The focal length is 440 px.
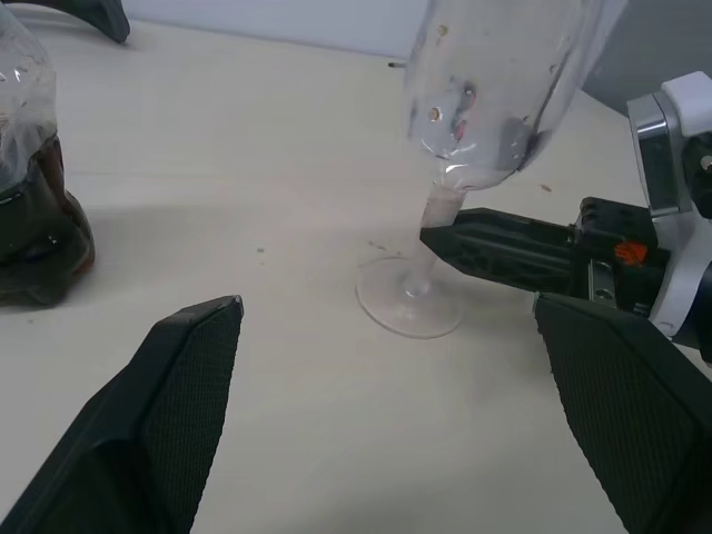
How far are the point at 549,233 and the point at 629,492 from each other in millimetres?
165

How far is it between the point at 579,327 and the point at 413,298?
196mm

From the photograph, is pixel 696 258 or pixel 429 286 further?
pixel 429 286

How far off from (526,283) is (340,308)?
0.104 m

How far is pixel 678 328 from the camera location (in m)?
0.175

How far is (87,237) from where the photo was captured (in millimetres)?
220

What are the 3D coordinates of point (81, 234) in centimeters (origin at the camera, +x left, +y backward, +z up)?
(13.6, -21.6, 1.7)

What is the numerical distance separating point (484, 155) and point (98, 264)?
21.0 cm

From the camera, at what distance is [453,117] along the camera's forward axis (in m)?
0.184

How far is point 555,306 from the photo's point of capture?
0.308 feet

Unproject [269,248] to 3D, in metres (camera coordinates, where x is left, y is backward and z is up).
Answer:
(0.056, -0.285, 0.013)

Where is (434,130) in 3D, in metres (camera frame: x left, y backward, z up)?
(-0.034, -0.190, 0.060)

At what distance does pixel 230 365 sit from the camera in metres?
0.092

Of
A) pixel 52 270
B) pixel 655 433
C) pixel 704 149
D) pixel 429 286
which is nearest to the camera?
pixel 655 433

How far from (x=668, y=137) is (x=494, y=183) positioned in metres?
0.066

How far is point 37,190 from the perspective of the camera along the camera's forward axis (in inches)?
7.23

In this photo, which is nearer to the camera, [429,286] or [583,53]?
[583,53]

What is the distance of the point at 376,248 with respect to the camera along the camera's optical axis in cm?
31.3

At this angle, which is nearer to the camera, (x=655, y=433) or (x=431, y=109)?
(x=655, y=433)

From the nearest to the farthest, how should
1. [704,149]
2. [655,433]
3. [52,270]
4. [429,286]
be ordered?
[655,433] → [704,149] → [52,270] → [429,286]

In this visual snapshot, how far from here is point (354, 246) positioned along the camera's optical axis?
1.013 ft

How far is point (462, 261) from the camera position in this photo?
0.746ft

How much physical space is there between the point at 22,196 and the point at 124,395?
16.3cm
